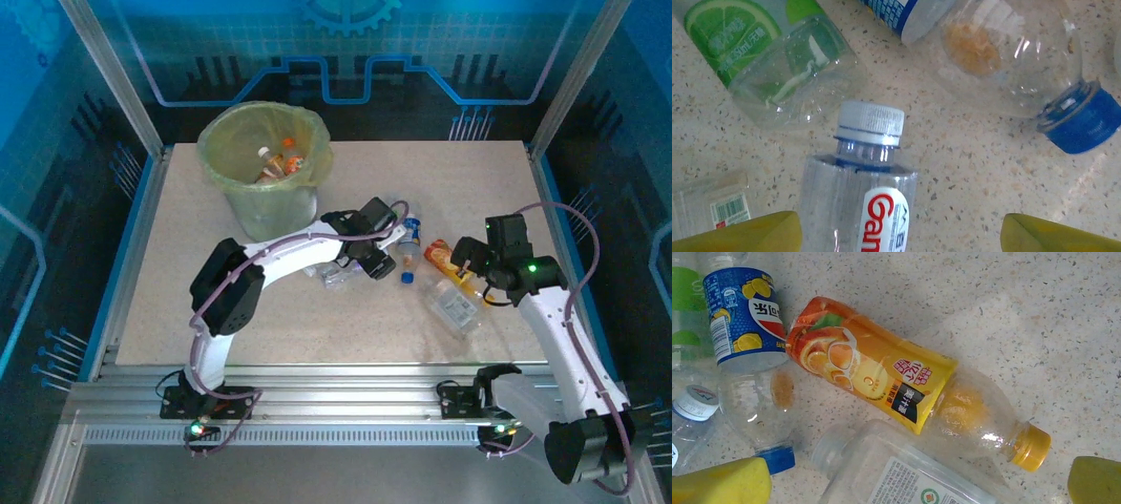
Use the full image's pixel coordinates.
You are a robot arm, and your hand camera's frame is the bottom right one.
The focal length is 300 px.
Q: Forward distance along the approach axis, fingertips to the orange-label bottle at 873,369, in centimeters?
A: ~11.9 cm
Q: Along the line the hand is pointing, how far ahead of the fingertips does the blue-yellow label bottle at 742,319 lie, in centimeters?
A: ~16.3 cm
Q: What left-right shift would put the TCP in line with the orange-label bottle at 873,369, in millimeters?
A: left: 30 mm
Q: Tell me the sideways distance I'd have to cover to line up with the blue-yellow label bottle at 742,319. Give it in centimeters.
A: left: 14.0 cm
